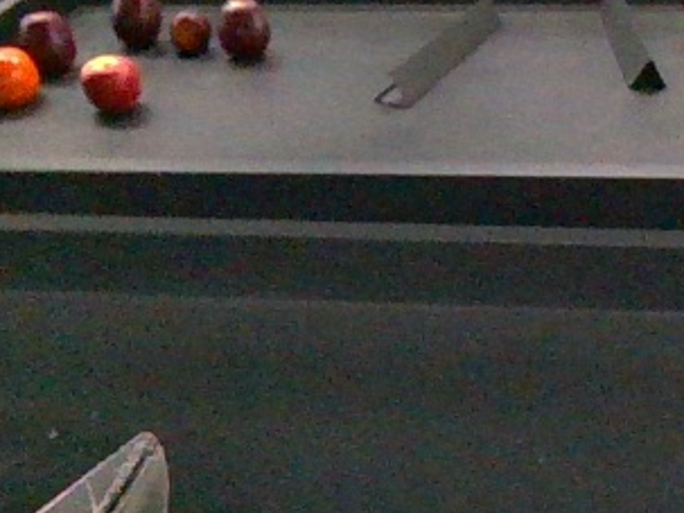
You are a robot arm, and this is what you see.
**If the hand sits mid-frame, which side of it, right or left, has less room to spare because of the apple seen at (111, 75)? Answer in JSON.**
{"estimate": "left"}

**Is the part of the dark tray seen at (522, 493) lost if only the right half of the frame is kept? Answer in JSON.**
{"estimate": "no"}

